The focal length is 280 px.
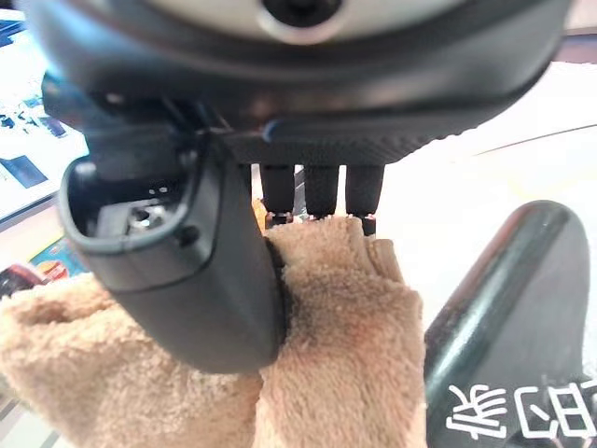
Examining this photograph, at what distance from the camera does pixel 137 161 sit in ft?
0.209

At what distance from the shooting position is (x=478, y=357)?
13.9 centimetres

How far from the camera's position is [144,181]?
0.066m

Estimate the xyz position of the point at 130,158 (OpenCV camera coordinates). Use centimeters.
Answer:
(-3.8, -1.7, 6.3)

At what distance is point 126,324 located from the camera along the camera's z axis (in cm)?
9.7

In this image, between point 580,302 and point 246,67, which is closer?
point 246,67

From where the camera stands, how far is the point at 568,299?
149 millimetres

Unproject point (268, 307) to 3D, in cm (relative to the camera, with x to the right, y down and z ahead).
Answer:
(-0.9, 2.3, 8.6)

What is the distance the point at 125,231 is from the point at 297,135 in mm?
43

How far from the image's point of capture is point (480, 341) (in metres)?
0.143

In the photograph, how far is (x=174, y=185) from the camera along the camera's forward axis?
0.216ft

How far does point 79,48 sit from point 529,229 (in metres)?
0.224

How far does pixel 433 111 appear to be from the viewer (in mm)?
56

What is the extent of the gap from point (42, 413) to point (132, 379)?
0.032m

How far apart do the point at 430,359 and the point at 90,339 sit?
0.495 ft

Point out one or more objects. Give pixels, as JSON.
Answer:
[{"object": "tan cloth", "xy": [345, 335]}]

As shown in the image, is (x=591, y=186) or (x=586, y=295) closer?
(x=586, y=295)

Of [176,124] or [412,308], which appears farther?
[412,308]
